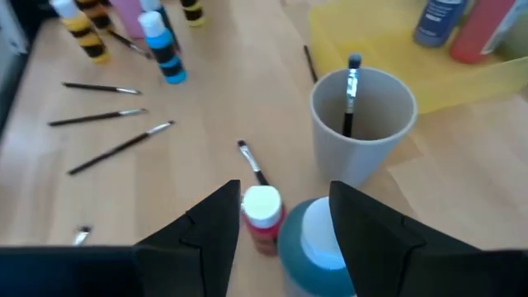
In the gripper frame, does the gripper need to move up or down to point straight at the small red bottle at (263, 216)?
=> It's down.
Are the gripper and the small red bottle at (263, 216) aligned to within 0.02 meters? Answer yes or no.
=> No
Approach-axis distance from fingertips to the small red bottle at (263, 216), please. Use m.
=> 0.056 meters from the fingertips.
